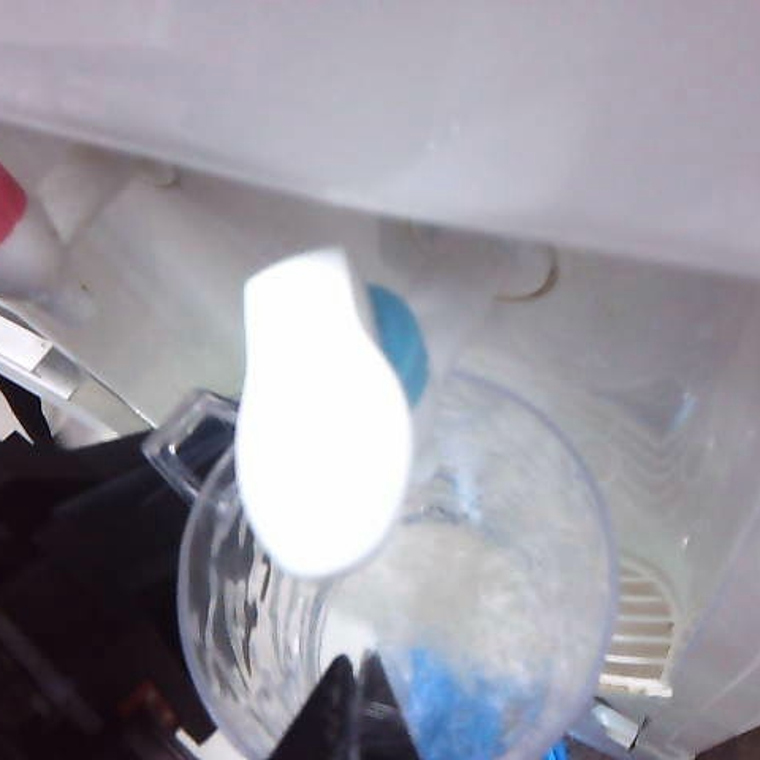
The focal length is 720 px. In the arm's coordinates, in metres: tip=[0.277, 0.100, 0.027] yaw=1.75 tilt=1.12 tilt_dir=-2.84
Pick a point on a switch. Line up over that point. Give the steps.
Switch: pixel (322, 415)
Going straight down, the gripper lands at: (350, 657)
Offset right in the picture ~ 0.006 m, ignoring height (the point only appears left of the landing spot because of the viewpoint)
Offset up in the picture ~ 0.019 m
Picture right, in the arm's axes = (cos(yaw), sin(yaw)) = (cos(1.75), sin(1.75)) = (-0.178, 0.984)
Picture up, in the arm's axes = (-sin(yaw), cos(yaw)) = (-0.984, -0.178)
Move = offset right * picture right + offset up * picture up = 0.006 * (-0.178, 0.984) + 0.019 * (-0.984, -0.178) = (-0.020, 0.003) m
Goal = tip + move = (0.277, 0.100) + (-0.020, 0.003) = (0.257, 0.103) m
Distance to move = sqrt((-0.020)**2 + 0.003**2) = 0.02022 m
Lined up already (within 0.02 m)? 0.02022 >= 0.02, so no
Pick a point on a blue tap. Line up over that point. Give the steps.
Blue tap: pixel (406, 339)
Going straight down, the gripper lands at: (350, 657)
Offset right in the picture ~ 0.007 m
Offset up in the picture ~ 0.045 m
Picture right, in the arm's axes = (cos(yaw), sin(yaw)) = (cos(1.75), sin(1.75)) = (-0.178, 0.984)
Picture up, in the arm's axes = (-sin(yaw), cos(yaw)) = (-0.984, -0.178)
Move = offset right * picture right + offset up * picture up = 0.007 * (-0.178, 0.984) + 0.045 * (-0.984, -0.178) = (-0.046, -0.001) m
Goal = tip + move = (0.277, 0.100) + (-0.046, -0.001) = (0.231, 0.099) m
Distance to move = sqrt((-0.046)**2 + (-0.001)**2) = 0.046 m
Lined up already (within 0.02 m)? 0.046 >= 0.02, so no
